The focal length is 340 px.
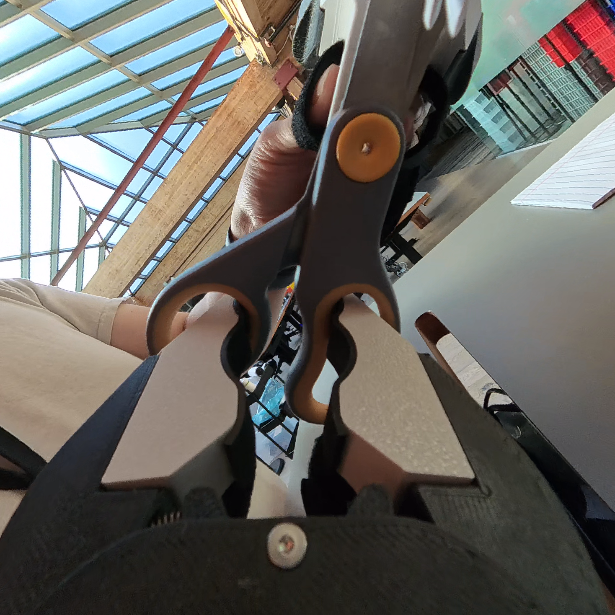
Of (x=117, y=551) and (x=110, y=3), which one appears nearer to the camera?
(x=117, y=551)

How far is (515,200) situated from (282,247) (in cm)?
34.9

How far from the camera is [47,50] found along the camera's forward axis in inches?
168.15

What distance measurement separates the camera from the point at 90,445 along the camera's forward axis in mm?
67

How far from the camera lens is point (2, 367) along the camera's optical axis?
0.298 m

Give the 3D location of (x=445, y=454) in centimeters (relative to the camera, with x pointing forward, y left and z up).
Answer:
(6.8, -2.7, -2.9)

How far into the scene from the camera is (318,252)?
108mm

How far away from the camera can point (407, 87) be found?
0.314 ft

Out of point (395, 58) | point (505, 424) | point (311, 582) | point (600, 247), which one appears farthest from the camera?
point (600, 247)

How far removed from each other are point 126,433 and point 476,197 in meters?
4.921

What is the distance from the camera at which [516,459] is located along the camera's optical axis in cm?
6.8

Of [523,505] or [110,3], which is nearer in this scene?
[523,505]

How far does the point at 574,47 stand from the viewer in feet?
10.000

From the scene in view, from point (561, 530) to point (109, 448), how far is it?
0.083 m

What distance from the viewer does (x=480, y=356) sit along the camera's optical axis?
0.220 meters

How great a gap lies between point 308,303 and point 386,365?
0.116 ft

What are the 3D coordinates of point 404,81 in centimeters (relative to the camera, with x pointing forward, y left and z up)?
(9.5, -2.7, 6.2)

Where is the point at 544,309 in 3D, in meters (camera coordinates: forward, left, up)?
(0.208, -0.141, -0.001)

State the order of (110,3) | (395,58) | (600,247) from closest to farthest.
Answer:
(395,58) < (600,247) < (110,3)

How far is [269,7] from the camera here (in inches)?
164.15

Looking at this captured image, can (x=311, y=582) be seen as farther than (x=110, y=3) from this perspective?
No

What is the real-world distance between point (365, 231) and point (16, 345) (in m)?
0.380

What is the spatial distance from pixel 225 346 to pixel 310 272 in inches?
1.44
